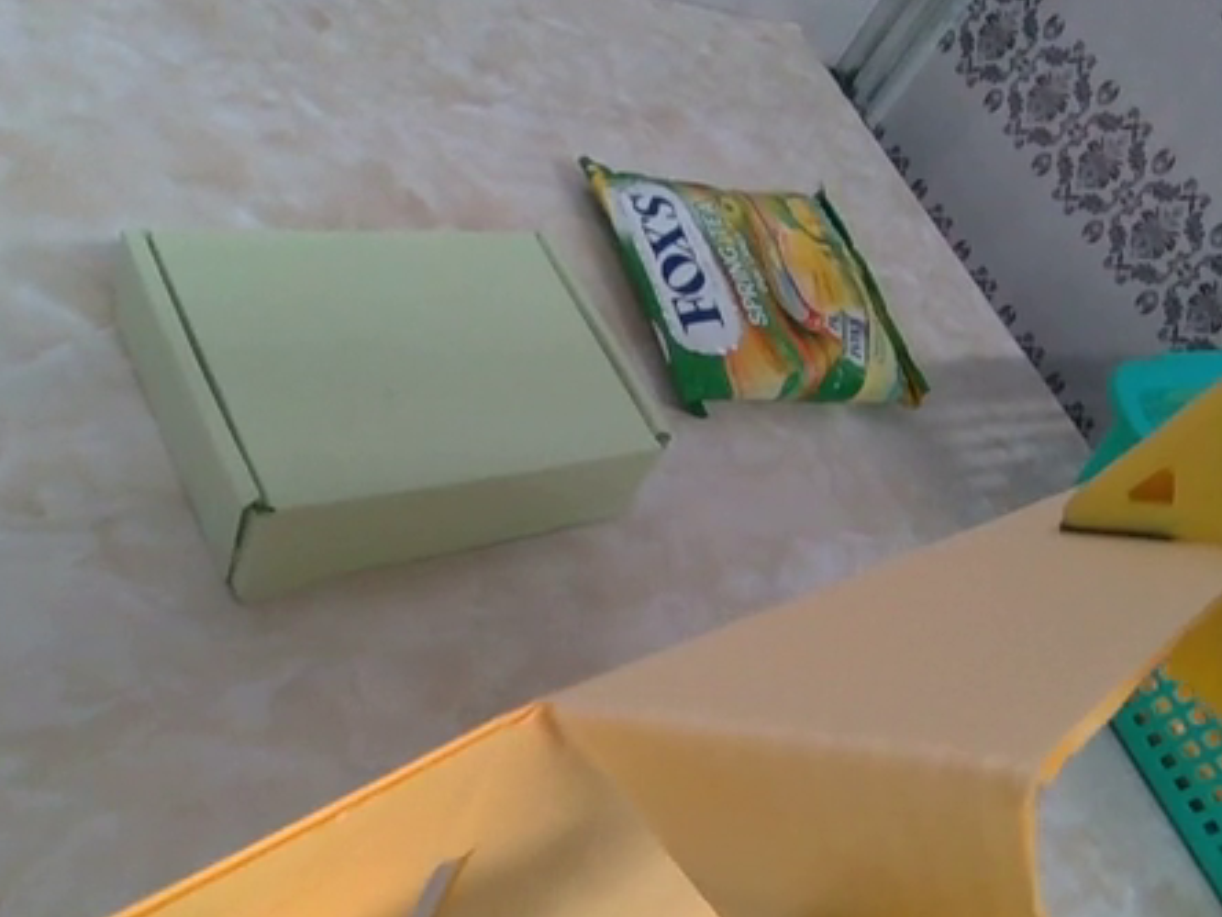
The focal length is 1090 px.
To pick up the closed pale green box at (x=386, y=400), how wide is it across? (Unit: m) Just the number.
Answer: 0.111
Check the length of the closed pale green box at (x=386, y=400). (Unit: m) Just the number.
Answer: 0.155
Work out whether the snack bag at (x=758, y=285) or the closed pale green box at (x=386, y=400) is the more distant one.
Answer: snack bag
